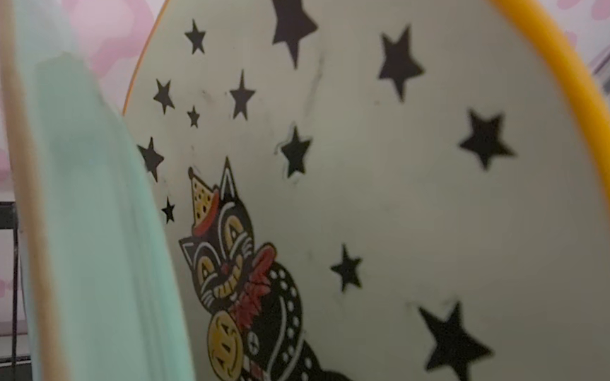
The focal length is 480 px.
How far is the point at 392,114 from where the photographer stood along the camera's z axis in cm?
10.3

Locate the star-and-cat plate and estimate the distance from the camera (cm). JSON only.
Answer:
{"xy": [401, 235], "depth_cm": 10.6}

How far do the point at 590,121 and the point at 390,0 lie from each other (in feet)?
0.134

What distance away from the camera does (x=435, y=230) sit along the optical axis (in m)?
0.099

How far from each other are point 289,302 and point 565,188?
7.8 cm

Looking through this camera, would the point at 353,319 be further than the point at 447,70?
Yes

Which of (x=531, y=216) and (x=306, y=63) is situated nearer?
(x=531, y=216)

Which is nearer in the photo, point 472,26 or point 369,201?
point 472,26

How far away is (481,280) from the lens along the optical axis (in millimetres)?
91

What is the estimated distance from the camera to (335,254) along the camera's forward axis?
12.2 centimetres

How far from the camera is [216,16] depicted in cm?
15.3

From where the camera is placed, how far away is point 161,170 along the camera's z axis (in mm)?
200

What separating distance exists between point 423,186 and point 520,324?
0.026 metres

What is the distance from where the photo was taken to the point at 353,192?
0.116 metres

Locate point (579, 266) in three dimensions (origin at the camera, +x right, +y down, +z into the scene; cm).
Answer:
(3.4, 0.9, 7.7)

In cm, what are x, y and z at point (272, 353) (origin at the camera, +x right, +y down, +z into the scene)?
(-1.1, 4.5, 14.5)

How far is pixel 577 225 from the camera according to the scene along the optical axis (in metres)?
0.076

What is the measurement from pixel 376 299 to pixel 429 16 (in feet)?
0.179

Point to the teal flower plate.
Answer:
[108,307]
